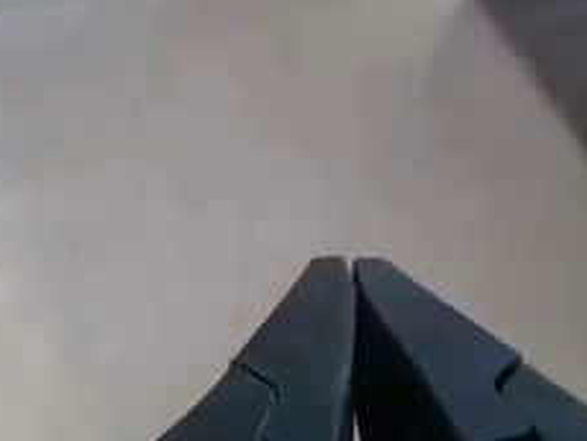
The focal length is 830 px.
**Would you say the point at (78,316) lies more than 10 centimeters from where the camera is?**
Yep

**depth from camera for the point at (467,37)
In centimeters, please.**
26.6 centimeters

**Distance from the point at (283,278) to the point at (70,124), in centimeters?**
7.5 centimeters

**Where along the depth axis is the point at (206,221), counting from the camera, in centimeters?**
22.1 centimeters

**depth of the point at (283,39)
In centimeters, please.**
25.7 centimeters

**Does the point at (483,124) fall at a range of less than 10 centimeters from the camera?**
Nope

